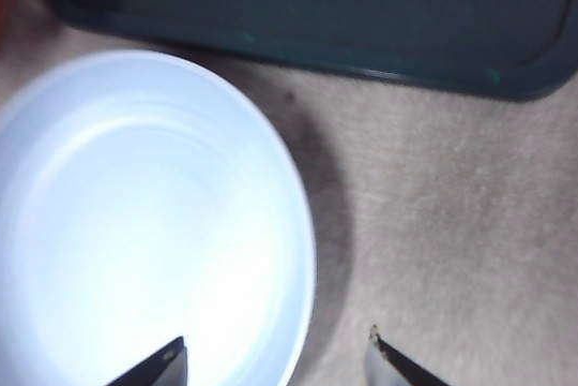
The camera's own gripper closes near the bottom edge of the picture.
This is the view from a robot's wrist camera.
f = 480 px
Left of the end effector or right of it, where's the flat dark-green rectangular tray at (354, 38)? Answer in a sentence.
With respect to the fingers, the flat dark-green rectangular tray at (354, 38) is located on the right.

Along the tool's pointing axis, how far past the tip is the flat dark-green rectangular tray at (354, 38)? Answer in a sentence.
The axial distance from the jaws to the flat dark-green rectangular tray at (354, 38) is 0.129 m.

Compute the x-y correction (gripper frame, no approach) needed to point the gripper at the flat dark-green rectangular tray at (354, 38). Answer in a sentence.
Aligning the claw with the flat dark-green rectangular tray at (354, 38) in the gripper's frame takes 0.033 m right and 0.084 m up.

